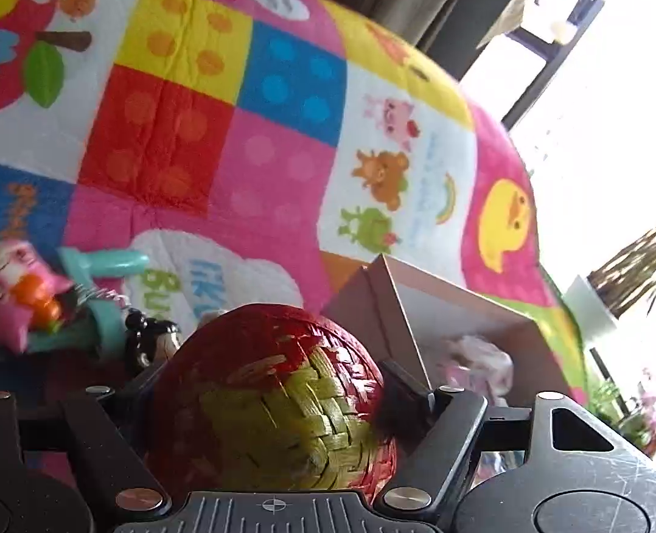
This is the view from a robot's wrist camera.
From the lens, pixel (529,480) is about 66 mm away.
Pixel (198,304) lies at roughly 259 mm from the camera.
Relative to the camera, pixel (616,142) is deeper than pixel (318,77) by 1689 mm.
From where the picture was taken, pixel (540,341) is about 368 mm away.
